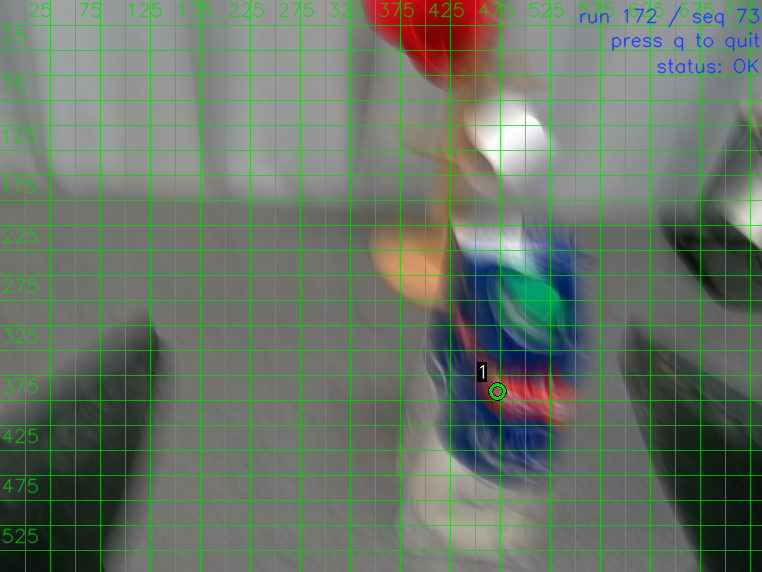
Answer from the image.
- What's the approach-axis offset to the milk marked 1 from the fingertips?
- Roughly 10.3 centimetres
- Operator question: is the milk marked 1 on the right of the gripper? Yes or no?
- Yes
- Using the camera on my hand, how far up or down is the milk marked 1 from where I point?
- 11.3 centimetres down
